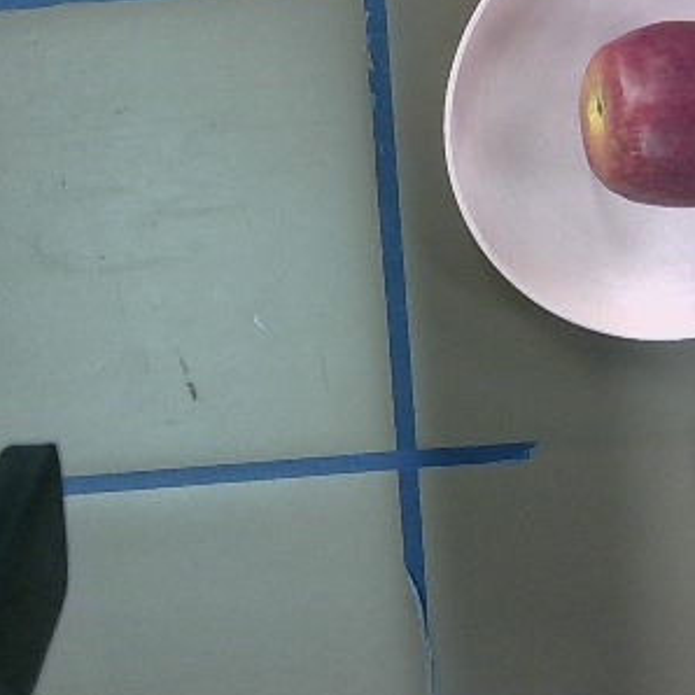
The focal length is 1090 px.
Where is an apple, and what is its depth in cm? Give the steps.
Position in the image: (677, 92)
Opposite edges: (679, 22), (679, 206)
Size in pixels = 206 - 22 = 184 px
Actual size: about 7.2 cm
Depth = focal length * actual size / size in pixels = 1090 * 7.2 / 184 = 42.7 cm
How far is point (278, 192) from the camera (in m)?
0.50
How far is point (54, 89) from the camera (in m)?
0.49
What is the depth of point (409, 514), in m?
0.54
